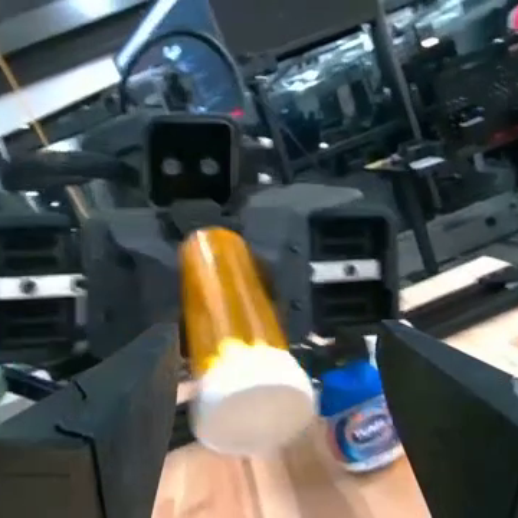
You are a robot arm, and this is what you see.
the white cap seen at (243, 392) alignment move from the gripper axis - Left: 1 cm, down: 0 cm
